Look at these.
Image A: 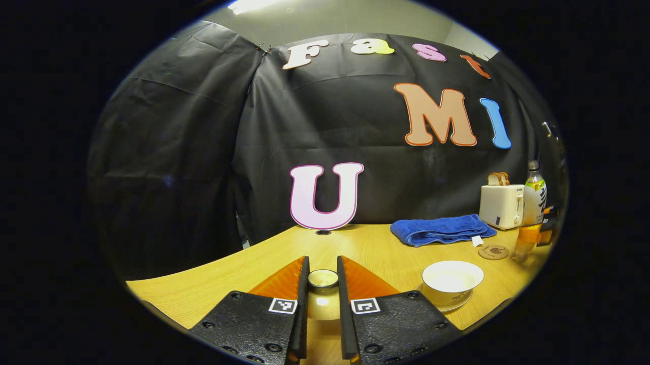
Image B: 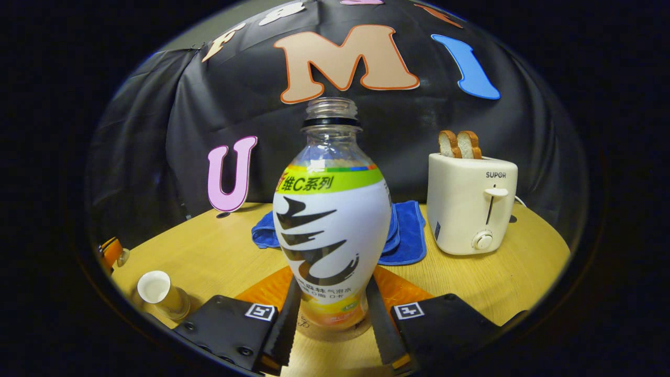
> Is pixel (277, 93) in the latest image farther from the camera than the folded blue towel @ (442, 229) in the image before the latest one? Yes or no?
yes
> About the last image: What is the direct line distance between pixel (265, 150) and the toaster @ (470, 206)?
568 mm
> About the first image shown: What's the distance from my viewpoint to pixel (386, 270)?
251 mm
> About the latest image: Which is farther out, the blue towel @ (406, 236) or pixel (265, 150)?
pixel (265, 150)
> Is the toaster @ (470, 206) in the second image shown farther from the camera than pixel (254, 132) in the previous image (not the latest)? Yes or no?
no
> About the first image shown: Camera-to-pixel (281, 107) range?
779 mm
